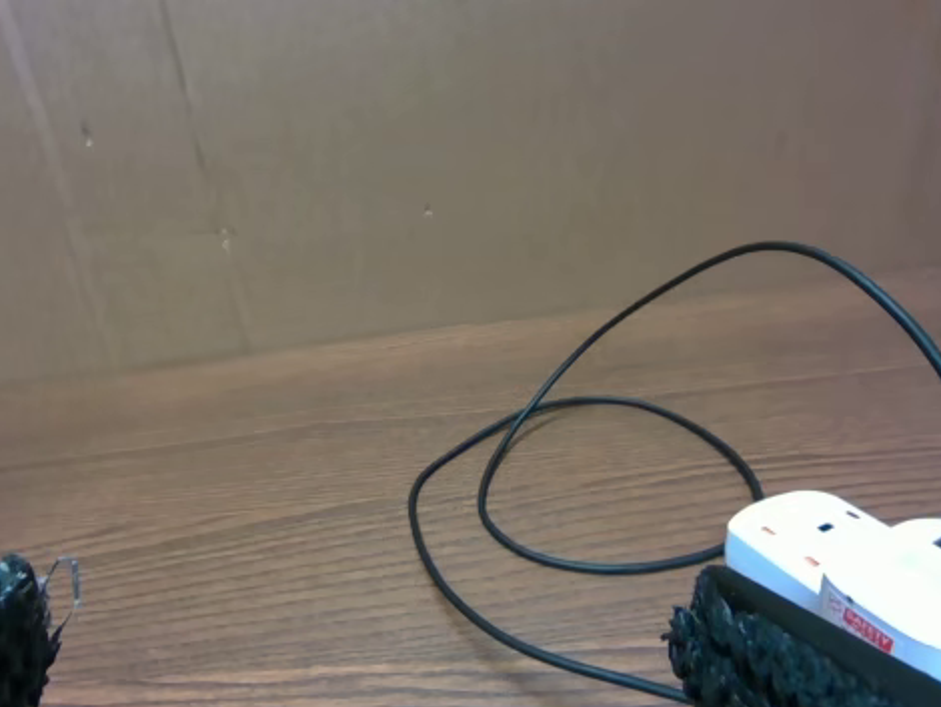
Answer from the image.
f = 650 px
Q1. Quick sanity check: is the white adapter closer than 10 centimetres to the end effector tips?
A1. No.

